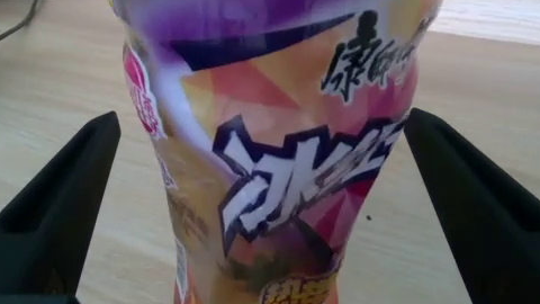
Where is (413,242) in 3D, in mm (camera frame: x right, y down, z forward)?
(73, 46, 200)

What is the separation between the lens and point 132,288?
0.587 ft

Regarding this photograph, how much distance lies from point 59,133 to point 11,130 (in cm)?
4.2

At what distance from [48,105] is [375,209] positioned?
267 mm

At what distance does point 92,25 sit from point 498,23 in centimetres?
43.4

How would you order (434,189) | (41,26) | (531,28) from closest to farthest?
1. (434,189)
2. (531,28)
3. (41,26)

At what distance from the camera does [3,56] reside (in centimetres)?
37.1

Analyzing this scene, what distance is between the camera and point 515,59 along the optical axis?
1.117ft

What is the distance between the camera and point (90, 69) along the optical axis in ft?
1.12

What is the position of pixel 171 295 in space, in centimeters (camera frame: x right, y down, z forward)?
(-4.7, 6.8, 17.7)

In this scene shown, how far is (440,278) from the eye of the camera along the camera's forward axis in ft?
0.61

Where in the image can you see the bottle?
(272,160)

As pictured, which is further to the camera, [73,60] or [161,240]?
[73,60]

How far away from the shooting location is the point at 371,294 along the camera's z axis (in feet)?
0.59

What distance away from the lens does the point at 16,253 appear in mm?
70

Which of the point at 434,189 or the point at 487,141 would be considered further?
the point at 487,141

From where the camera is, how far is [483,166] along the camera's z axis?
0.327 feet

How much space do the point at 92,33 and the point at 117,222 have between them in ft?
0.96
